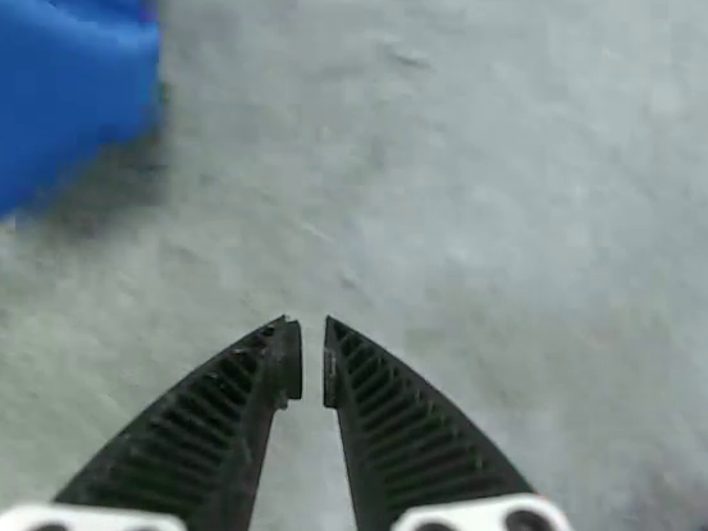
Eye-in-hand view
Of the point at (597, 530) and the point at (574, 201), the more distant from the viewpoint is the point at (597, 530).
Between the point at (597, 110) and the point at (263, 355), the one that lies farther from the camera is the point at (597, 110).
The point at (483, 33) sits 19.1 centimeters from the camera.
The picture puts the point at (685, 480) at a depth of 25.2 centimeters.
From the point at (685, 480) to the point at (597, 110) it is 16.3 centimeters.
From the look of it, the point at (229, 330) is 21.7 centimeters from the camera.
